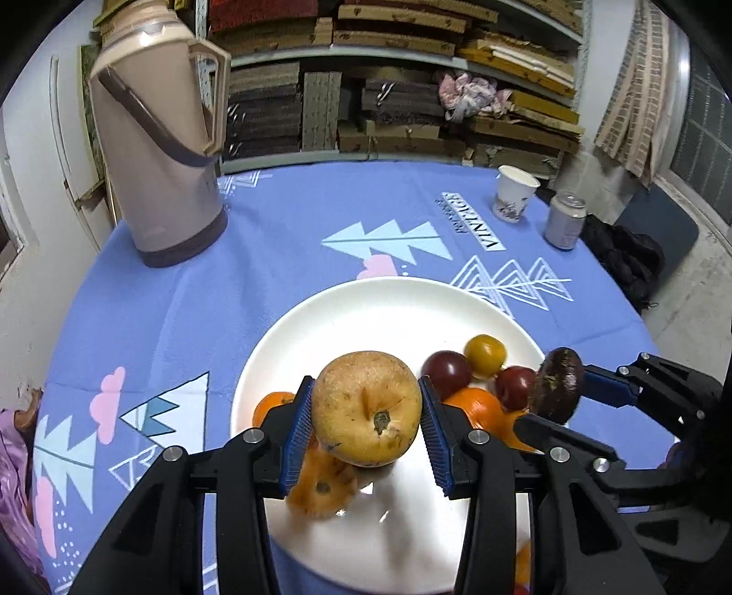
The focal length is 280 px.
### Which of the two, the point at 578,234 or the point at 141,389, is further from the camera?
The point at 578,234

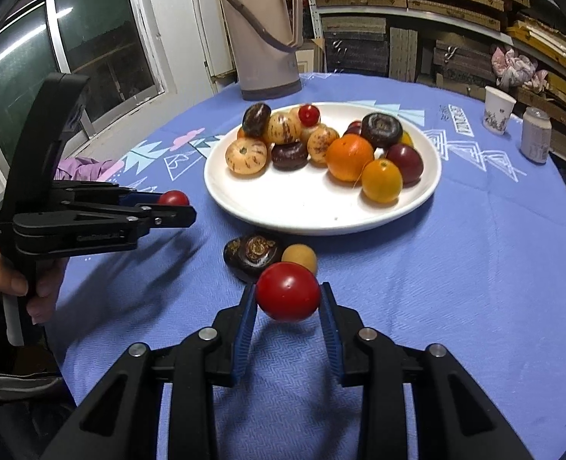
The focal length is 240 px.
### Which of the two, the point at 267,238 or the point at 255,380, is further from the camera?
The point at 267,238

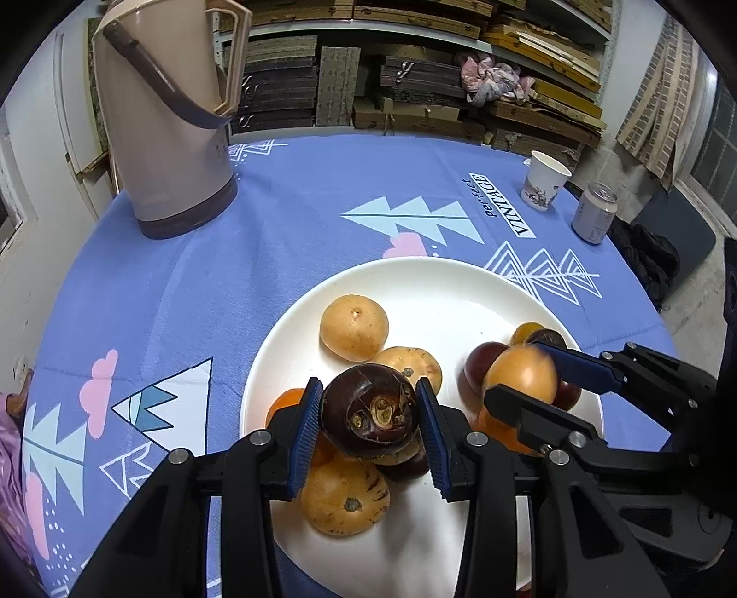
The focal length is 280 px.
### Which of the two, the point at 201,139 or the point at 506,529, is further from the camera?
The point at 201,139

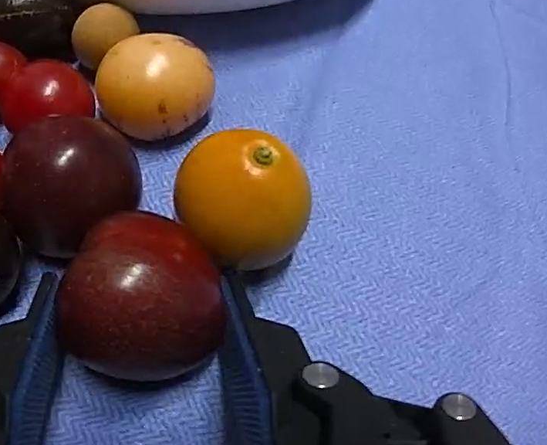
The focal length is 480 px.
### Which of the two, the point at 14,412 or the point at 180,385, is further from the camera?
The point at 180,385

